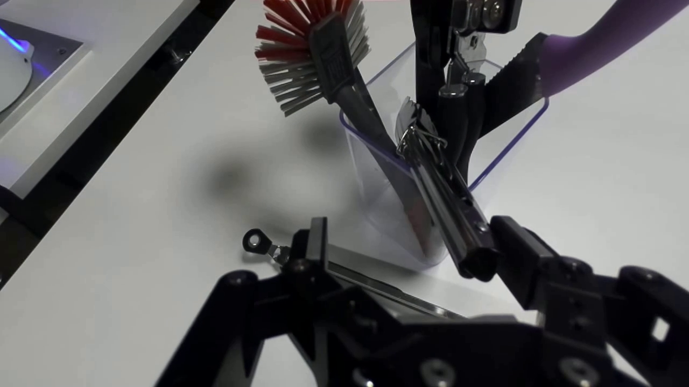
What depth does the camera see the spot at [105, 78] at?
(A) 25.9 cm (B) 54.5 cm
B
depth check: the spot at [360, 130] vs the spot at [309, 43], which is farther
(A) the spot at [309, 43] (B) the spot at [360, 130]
B
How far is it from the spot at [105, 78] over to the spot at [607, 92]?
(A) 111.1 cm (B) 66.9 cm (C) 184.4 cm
B
